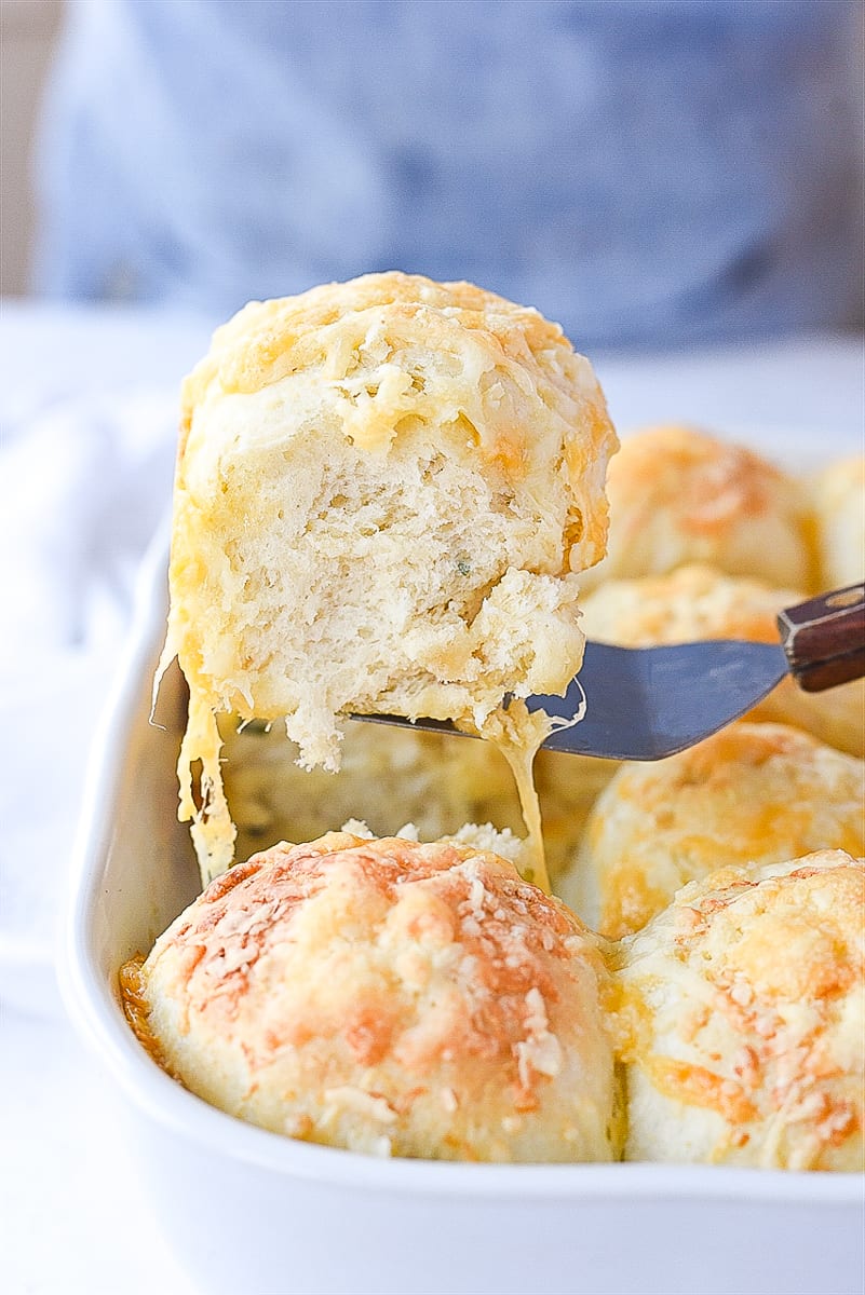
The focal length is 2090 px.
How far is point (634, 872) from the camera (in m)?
0.34
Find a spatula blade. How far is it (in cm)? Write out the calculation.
Pixel: (651, 698)
Edges: (352, 718), (787, 667)
Span in pixels = √((787 - 352)² + (718 - 667)²) = 438 px
True span ≈ 7.5 cm
Distance from the camera = focal length × true span / span in pixels = 2090 × 7.5 / 438 = 35.8 cm
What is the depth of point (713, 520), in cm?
42.5
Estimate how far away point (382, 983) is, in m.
0.27
